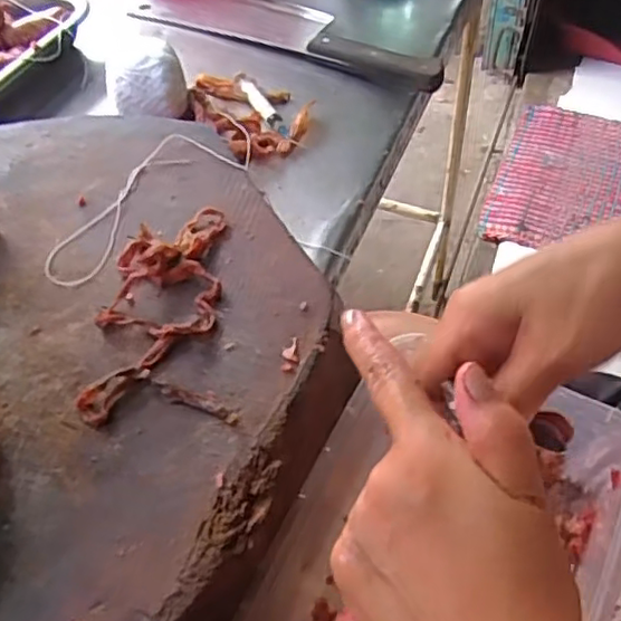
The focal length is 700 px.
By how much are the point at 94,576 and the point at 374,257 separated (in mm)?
1215

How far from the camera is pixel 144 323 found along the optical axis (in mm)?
381

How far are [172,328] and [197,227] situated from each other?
3.04 inches

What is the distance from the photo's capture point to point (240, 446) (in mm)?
337

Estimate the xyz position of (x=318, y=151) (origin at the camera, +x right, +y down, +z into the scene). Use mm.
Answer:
(8, -143, 608)

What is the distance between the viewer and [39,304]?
40.1 centimetres

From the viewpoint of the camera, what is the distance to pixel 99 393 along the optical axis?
356 mm

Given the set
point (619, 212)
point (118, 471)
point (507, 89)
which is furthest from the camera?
point (507, 89)

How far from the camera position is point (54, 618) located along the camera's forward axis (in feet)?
0.97

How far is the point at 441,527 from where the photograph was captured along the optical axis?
0.25 m

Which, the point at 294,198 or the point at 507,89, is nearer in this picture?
the point at 294,198

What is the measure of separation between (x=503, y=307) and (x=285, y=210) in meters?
0.31

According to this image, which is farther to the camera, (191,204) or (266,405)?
(191,204)

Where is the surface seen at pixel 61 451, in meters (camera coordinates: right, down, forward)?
(-0.113, 0.063, 0.342)

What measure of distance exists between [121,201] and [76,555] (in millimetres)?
217

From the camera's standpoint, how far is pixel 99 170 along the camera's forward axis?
1.530 ft

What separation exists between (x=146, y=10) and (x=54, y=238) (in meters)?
0.43

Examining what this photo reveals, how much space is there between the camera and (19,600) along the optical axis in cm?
30.2

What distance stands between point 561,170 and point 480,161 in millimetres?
238

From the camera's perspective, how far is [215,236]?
41.9 centimetres

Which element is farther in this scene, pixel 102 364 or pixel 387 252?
pixel 387 252

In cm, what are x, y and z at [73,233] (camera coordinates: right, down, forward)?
(-14.1, -4.8, 43.0)

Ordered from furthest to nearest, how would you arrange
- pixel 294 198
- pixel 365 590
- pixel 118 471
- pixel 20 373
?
pixel 294 198 → pixel 20 373 → pixel 118 471 → pixel 365 590
